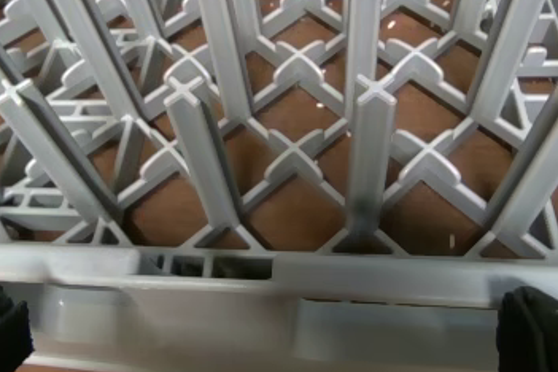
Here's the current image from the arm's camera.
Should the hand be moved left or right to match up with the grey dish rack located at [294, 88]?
right

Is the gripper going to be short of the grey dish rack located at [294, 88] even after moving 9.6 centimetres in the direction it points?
yes

